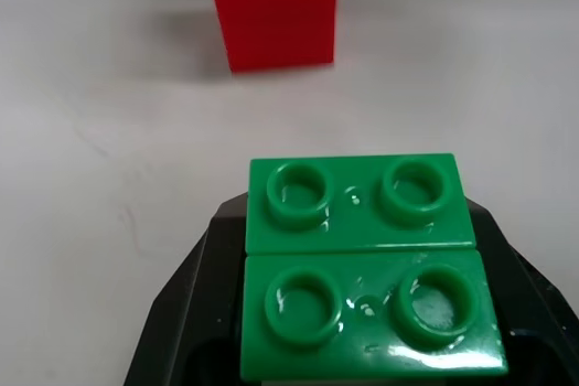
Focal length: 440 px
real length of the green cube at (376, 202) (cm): 3
